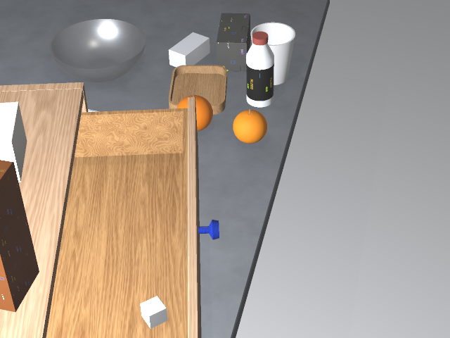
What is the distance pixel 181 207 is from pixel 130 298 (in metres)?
0.187

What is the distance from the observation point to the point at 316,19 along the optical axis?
1973mm

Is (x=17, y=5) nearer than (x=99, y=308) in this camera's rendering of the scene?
No

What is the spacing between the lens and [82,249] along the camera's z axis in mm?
1227

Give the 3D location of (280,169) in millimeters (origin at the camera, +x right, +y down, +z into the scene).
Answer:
(102, 1, 1584)

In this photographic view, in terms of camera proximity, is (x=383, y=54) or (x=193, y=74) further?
(x=383, y=54)

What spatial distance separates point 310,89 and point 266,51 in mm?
1266

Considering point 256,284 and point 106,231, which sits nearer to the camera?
point 106,231

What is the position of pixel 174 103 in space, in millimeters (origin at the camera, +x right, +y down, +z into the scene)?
(-98, -127, 1698)

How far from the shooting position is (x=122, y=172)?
1354 mm

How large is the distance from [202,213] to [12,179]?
0.595 m

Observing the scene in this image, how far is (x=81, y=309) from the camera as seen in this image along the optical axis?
114.2 centimetres

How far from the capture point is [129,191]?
1321mm

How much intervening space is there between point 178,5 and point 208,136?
1.656ft

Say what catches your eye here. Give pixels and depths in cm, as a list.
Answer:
- box [233, 41]: 177.8 cm
- block [154, 312]: 110.3 cm

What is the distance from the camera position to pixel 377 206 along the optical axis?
244.9cm

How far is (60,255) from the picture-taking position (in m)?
1.219

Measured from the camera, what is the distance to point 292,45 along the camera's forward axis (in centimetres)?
172.7
